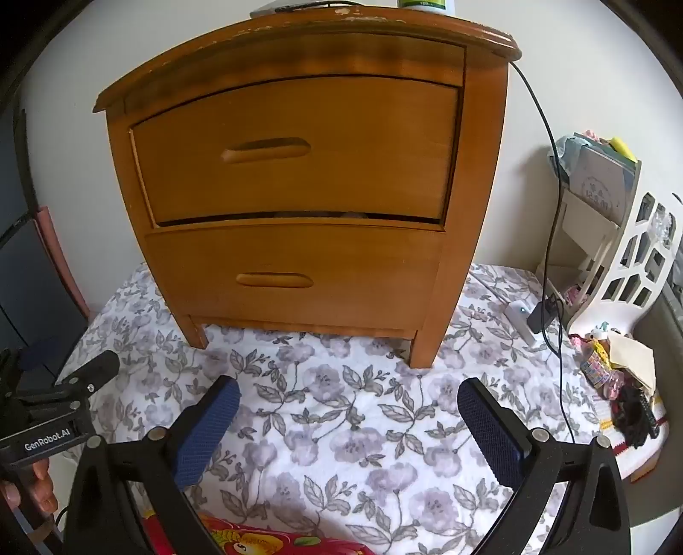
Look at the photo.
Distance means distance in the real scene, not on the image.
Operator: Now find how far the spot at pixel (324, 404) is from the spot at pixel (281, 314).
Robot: 15.4 cm
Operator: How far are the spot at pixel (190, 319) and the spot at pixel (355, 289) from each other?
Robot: 29.6 cm
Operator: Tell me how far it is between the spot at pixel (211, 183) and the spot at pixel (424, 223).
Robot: 24.7 cm
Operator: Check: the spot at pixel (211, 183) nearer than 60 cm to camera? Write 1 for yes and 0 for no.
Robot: 1
